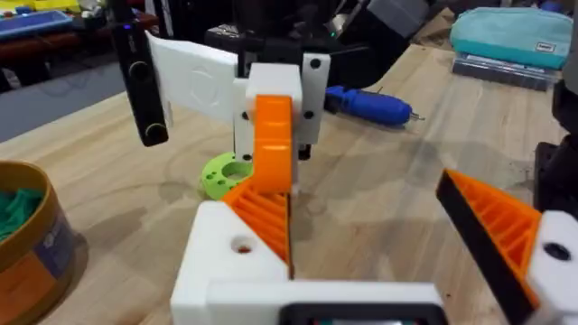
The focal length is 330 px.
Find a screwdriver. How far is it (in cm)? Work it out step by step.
Pixel: (377, 107)
Endpoints: (371, 120), (377, 93)
Size in pixels = sqrt((377 - 371)^2 + (120 - 93)^2) = 28 px
Real size ≈ 4.6 cm
Distance = focal length * real size / size in pixels = 330 * 4.6 / 28 = 54.2 cm
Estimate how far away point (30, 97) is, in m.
1.270
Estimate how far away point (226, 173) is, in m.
0.438
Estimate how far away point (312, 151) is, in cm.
49.7
